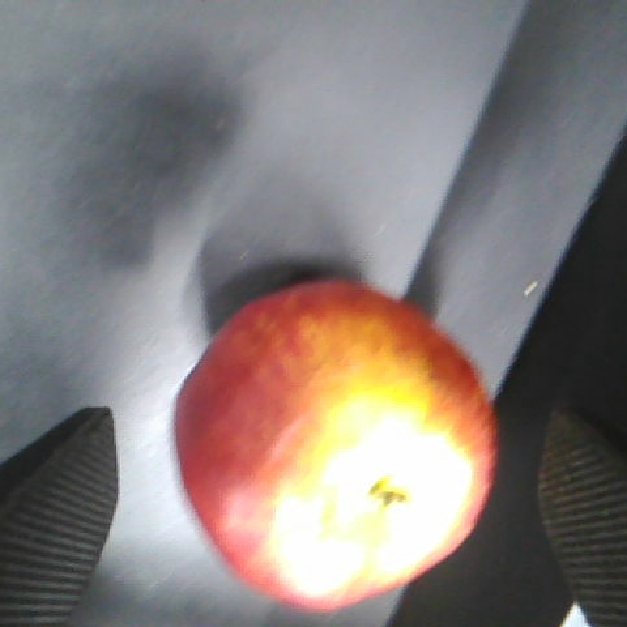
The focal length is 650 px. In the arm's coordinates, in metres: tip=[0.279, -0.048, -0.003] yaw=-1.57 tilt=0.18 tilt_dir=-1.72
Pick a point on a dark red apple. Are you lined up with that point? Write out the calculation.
Dark red apple: at (337, 443)
Where the gripper would land: (314, 388)
Error right in the image ~ 0.004 m
Error up in the image ~ -0.010 m
Image right, in the arm's axes = (cos(yaw), sin(yaw)) = (cos(-1.57), sin(-1.57)) = (0.001, -1.000)
Image up, in the arm's axes = (-sin(yaw), cos(yaw)) = (1.000, 0.001)
Move = error right * image right + error up * image up = 0.004 * (0.001, -1.000) + (-0.010) * (1.000, 0.001) = (-0.010, -0.004) m
New position = tip + move = (0.279, -0.048) + (-0.010, -0.004) = (0.269, -0.052) m
Length of the move = sqrt((-0.010)**2 + (-0.004)**2) = 0.011 m
Lined up (within 0.02 m)? 0.011 < 0.02, so yes
